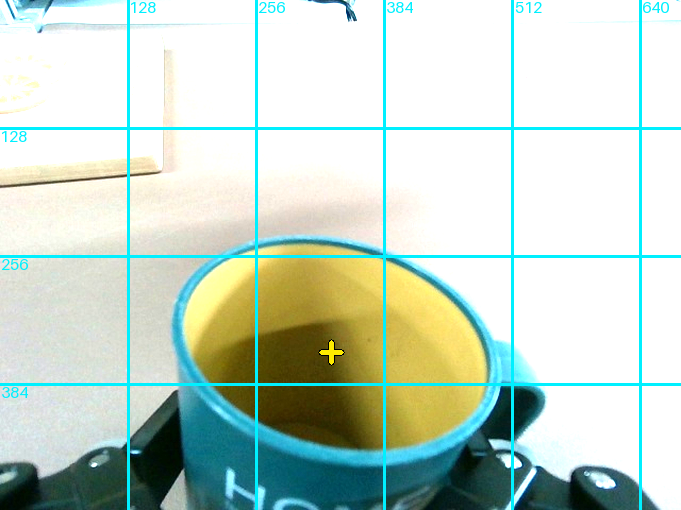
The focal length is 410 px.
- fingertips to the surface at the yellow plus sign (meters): 0.034
